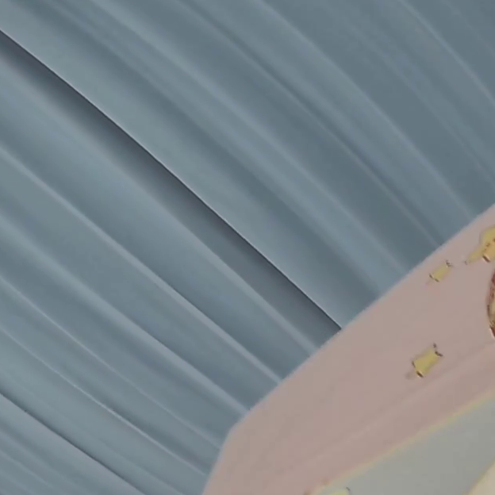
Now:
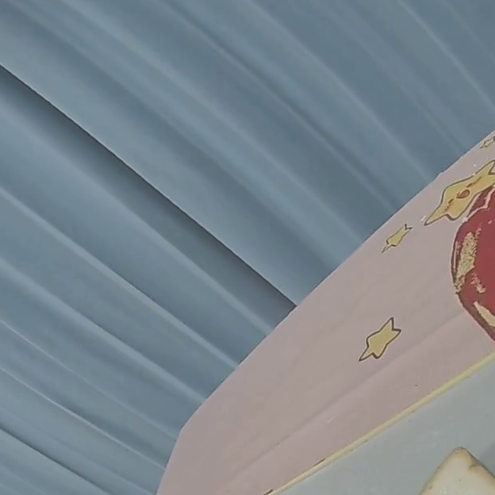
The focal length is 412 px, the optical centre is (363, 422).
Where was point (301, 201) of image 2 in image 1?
[346, 228]
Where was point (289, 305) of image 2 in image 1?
[332, 325]
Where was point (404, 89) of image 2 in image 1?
[447, 127]
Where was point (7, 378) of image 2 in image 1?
[54, 375]
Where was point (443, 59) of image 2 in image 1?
[484, 100]
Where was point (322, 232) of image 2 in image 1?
[365, 257]
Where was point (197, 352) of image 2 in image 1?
[239, 363]
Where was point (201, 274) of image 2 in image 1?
[249, 290]
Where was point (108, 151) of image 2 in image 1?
[168, 171]
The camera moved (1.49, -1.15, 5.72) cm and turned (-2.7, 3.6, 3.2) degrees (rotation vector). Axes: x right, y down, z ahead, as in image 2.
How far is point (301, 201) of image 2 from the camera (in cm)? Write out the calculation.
In image 1: (346, 228)
Lens distortion: too large to triangulate
Depth ≈ 86.0 cm
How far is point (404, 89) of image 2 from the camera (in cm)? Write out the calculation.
In image 1: (447, 127)
Lens distortion: too large to triangulate
Depth ≈ 70.1 cm
